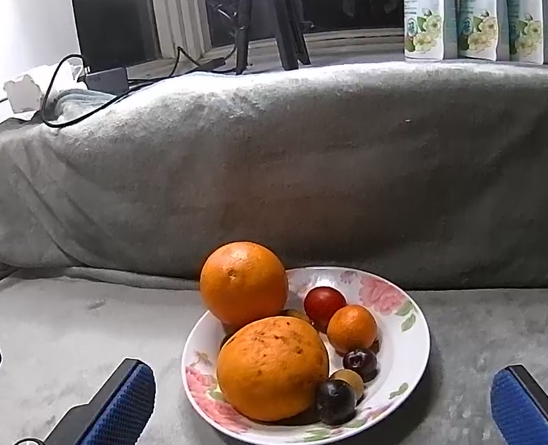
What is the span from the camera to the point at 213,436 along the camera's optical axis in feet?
0.819

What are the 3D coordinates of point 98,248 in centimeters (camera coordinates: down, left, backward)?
(2.8, 20.8, -45.0)

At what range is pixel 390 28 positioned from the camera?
932mm

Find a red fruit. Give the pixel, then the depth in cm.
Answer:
(325, 304), 31.0 cm

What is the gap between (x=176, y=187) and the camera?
1.173 feet

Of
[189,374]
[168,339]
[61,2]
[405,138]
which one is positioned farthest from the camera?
[61,2]

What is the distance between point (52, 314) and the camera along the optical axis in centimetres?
41.6

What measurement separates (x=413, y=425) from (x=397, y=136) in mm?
208

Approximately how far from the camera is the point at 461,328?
0.292 meters

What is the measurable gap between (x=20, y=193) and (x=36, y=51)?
30.0 centimetres

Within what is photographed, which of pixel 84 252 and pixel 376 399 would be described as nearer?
pixel 376 399

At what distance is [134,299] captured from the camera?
0.415 meters

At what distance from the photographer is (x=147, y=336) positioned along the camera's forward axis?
35.8cm

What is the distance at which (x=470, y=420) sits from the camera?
21.8cm

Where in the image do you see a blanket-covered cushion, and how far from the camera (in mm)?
(318, 163), 318 mm

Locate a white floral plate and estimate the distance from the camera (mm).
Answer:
(407, 326), 278 mm

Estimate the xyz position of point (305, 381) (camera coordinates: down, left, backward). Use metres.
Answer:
(0.093, -0.017, -0.228)

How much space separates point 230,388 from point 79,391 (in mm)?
168

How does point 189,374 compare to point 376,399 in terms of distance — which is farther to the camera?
point 189,374

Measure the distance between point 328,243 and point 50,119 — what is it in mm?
346
